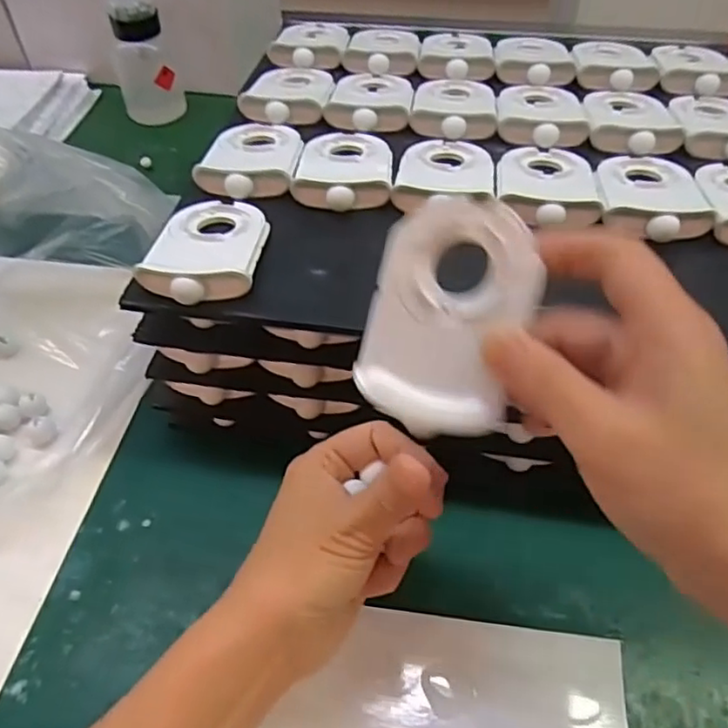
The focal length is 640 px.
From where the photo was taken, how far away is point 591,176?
1.279ft

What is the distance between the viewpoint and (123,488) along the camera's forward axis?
384 mm

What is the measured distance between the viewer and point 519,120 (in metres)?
0.425

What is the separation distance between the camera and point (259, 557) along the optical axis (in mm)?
275

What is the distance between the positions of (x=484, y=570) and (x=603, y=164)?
0.843 feet

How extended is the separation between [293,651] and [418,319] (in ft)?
0.470

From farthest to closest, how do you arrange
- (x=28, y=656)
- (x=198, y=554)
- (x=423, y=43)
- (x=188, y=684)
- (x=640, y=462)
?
(x=423, y=43) → (x=198, y=554) → (x=28, y=656) → (x=188, y=684) → (x=640, y=462)

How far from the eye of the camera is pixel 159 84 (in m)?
0.661

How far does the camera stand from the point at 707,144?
1.353ft

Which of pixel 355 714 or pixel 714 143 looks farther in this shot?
pixel 714 143

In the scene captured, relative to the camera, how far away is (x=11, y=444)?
1.299 feet

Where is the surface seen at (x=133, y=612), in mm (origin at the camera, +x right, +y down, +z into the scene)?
(-119, 128, 332)

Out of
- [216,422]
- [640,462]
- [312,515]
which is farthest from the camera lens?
[216,422]

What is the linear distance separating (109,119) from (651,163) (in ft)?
1.874

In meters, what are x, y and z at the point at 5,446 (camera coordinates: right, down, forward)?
(-0.219, 0.050, 0.393)

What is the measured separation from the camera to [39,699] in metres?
0.303

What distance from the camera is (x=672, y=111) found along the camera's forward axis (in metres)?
0.449

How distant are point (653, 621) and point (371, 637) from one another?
0.143 meters

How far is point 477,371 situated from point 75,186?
1.102ft

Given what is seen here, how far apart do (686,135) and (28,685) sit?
48.5 cm

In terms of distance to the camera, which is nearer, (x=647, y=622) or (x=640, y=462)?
(x=640, y=462)

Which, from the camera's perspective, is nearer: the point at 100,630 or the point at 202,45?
the point at 100,630

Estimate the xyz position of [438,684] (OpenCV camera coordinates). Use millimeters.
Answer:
(35, 152, 305)
